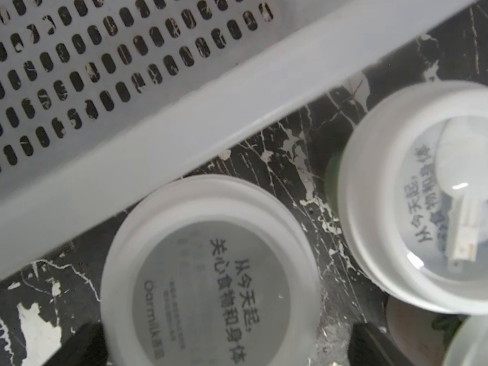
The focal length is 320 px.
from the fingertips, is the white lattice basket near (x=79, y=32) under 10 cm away nope
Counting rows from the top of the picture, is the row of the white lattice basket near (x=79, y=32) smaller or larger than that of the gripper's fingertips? smaller
